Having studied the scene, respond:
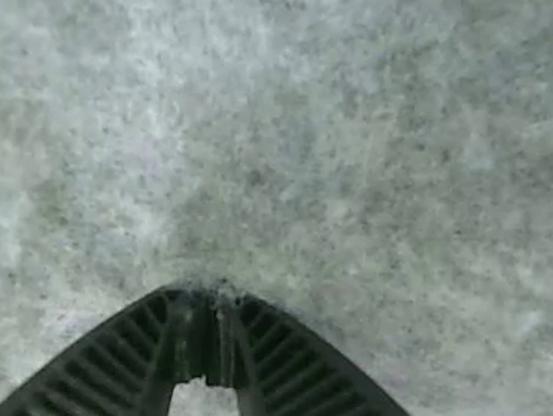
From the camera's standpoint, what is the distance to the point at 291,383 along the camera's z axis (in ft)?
0.329

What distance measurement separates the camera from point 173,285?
0.403ft

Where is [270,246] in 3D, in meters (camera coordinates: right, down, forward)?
(-0.001, 0.007, 0.122)

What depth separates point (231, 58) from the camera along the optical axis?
113 mm

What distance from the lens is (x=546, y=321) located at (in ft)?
0.425

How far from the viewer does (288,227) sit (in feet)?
0.398

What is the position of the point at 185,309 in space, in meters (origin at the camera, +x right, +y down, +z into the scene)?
(-0.016, 0.017, 0.117)

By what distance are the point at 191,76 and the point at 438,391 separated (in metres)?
0.075

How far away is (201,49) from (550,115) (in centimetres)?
6.2

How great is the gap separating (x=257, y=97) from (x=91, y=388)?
5.4 cm

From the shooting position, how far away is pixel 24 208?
116 mm

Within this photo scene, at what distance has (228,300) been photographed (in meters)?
0.124

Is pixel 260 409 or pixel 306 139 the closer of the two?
pixel 260 409

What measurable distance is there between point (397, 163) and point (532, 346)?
44 millimetres

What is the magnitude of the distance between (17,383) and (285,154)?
66mm

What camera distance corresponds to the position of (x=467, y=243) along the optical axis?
0.125 m

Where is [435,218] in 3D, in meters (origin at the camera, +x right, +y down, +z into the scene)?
(0.028, 0.002, 0.123)

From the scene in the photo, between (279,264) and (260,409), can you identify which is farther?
(279,264)

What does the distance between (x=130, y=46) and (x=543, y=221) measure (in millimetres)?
79

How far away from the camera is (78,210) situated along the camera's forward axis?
11.8cm

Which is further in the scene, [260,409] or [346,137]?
[346,137]
